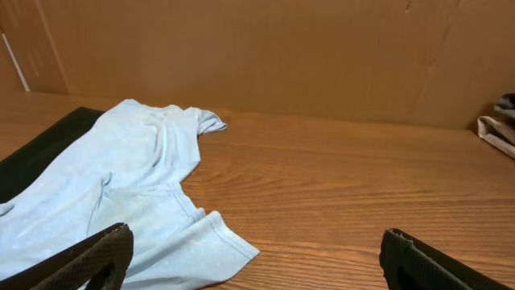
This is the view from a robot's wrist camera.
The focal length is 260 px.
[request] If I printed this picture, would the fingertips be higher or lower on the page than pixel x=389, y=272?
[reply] higher
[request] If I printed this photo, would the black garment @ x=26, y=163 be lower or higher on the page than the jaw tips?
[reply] higher
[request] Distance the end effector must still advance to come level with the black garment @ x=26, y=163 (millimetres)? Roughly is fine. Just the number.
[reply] 243
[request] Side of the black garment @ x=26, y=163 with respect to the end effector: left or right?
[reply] left
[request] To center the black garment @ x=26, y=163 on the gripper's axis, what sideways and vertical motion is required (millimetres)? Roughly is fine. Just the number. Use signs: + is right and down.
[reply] -326, 110
